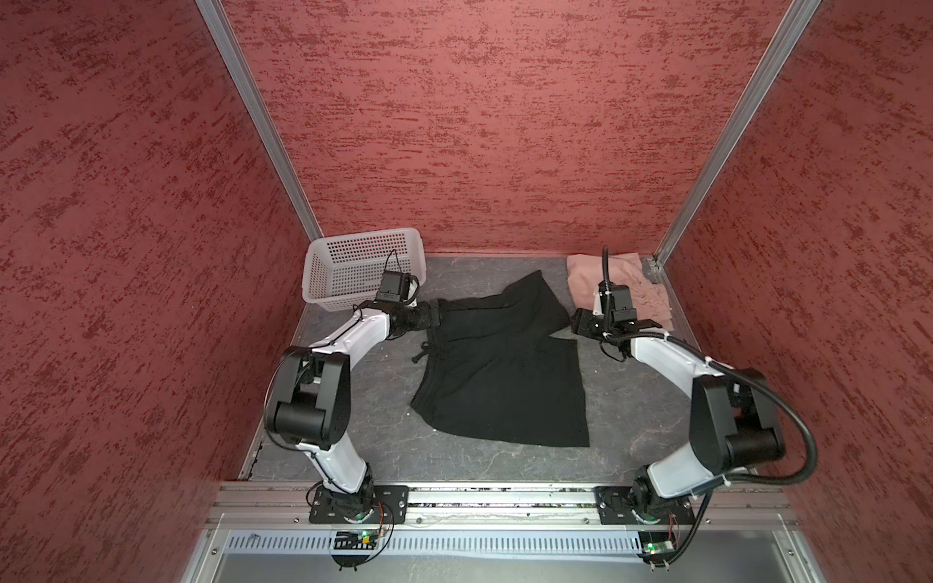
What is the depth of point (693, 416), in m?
0.497
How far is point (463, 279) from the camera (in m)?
1.179
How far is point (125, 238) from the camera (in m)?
0.559
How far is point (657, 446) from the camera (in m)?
0.843
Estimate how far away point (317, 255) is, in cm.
112.2
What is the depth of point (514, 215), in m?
1.126
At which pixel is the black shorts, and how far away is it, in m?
(500, 364), 0.945 m
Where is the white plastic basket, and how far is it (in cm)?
(341, 270), 118.4 cm
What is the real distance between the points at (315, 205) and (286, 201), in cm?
8.9
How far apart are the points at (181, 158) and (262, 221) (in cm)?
26.6
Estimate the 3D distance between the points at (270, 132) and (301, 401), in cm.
75.6
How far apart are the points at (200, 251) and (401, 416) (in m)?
0.567
